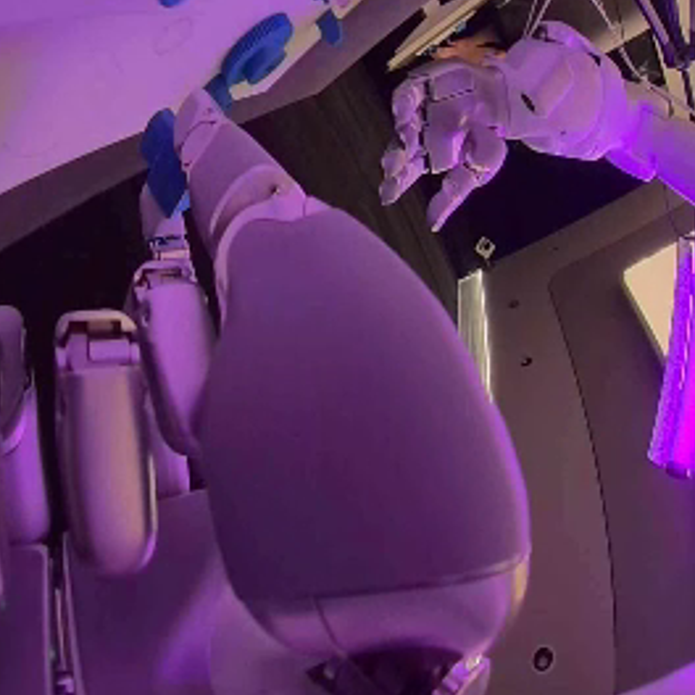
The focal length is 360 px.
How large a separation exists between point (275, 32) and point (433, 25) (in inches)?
63.01

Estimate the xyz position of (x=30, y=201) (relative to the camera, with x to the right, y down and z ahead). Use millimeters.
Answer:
(-211, -75, 163)

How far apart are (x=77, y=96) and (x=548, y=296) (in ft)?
9.97

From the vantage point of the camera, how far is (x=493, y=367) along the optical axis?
2559mm

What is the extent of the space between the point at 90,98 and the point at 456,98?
307 mm

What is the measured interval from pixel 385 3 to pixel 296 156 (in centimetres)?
79.0

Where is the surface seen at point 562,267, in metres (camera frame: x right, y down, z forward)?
(1.781, -0.445, 2.690)

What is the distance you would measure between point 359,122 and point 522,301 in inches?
72.09

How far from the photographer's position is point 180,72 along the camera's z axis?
16.8 centimetres

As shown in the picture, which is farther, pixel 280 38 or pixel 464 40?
pixel 464 40

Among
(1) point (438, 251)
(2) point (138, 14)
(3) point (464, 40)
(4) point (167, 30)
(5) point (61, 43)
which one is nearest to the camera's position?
(5) point (61, 43)

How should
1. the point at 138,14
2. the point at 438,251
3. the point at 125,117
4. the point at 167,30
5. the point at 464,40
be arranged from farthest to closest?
the point at 438,251 → the point at 464,40 → the point at 125,117 → the point at 167,30 → the point at 138,14

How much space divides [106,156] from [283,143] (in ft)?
3.13

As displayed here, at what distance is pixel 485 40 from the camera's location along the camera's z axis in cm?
168.6

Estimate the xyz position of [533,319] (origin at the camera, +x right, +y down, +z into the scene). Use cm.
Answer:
(141.7, -12.3, 258.4)

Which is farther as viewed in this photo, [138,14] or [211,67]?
[211,67]

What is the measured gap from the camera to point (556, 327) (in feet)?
7.79

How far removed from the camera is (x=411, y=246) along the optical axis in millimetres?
2103

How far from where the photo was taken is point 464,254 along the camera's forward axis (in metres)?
3.45

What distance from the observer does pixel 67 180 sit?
183 mm

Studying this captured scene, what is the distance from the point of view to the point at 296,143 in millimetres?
1136

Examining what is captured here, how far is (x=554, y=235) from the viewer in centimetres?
301.4

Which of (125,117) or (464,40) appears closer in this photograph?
(125,117)
